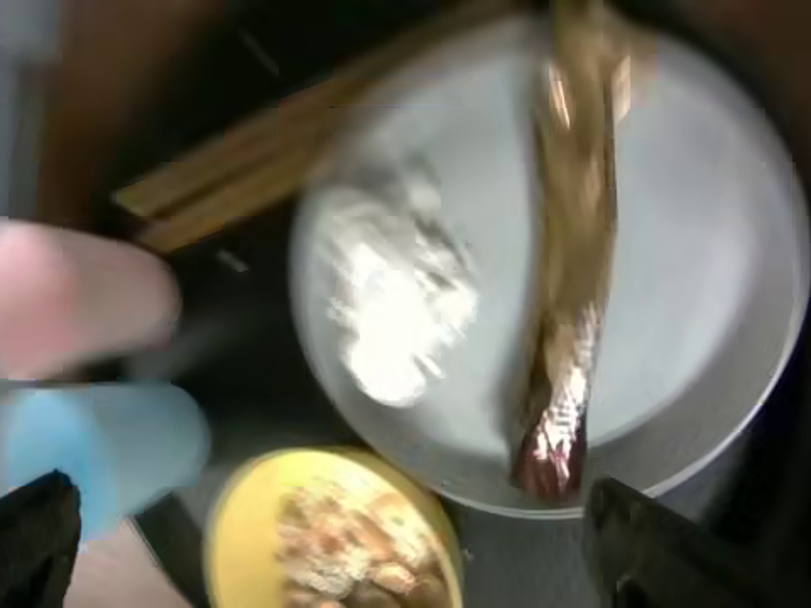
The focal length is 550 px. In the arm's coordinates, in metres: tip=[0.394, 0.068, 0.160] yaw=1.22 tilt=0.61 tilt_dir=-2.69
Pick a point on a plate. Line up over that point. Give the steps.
Plate: at (707, 254)
Spot straight below the gripper: (499, 374)
Gap right in the image: about 0.077 m
Gap up in the image: about 0.053 m
Image right, in the arm's axes = (cos(yaw), sin(yaw)) = (cos(1.22), sin(1.22)) = (0.344, 0.939)
Image up, in the arm's axes = (-sin(yaw), cos(yaw)) = (-0.939, 0.344)
Move = gap right * image right + gap up * image up = 0.077 * (0.344, 0.939) + 0.053 * (-0.939, 0.344) = (-0.023, 0.091) m
Goal = tip + move = (0.394, 0.068) + (-0.023, 0.091) = (0.371, 0.159) m
Length of the move = sqrt((-0.023)^2 + 0.091^2) = 0.094 m
Lined up before the move (within 0.02 m)? 0.094 >= 0.02, so no
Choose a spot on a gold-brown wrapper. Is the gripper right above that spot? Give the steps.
Gold-brown wrapper: at (570, 237)
Spot straight below the gripper: (499, 374)
Gap right in the image: about 0.029 m
Gap up in the image: about 0.061 m
Image right, in the arm's axes = (cos(yaw), sin(yaw)) = (cos(1.22), sin(1.22)) = (0.344, 0.939)
Image up, in the arm's axes = (-sin(yaw), cos(yaw)) = (-0.939, 0.344)
Move = gap right * image right + gap up * image up = 0.029 * (0.344, 0.939) + 0.061 * (-0.939, 0.344) = (-0.047, 0.048) m
Goal = tip + move = (0.394, 0.068) + (-0.047, 0.048) = (0.347, 0.116) m
Length of the move = sqrt((-0.047)^2 + 0.048^2) = 0.067 m
Lined up (within 0.02 m)? 0.067 >= 0.02, so no
